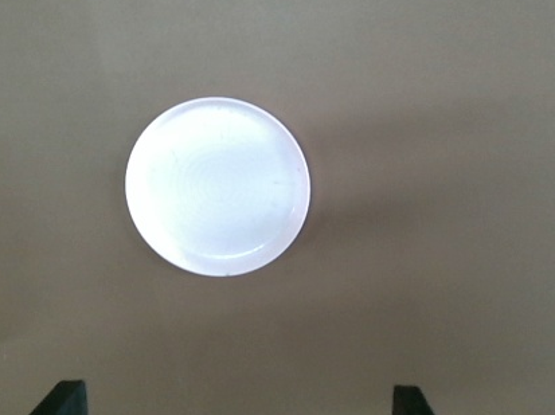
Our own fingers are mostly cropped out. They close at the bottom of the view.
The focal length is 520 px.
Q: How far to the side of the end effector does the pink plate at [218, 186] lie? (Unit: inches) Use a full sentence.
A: Centering the tool tip on the pink plate at [218, 186] calls for a sideways translation of 2 in to the left.
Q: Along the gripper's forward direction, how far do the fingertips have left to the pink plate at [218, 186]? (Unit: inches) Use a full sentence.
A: The approach-axis offset between the TCP and the pink plate at [218, 186] is 15 in.
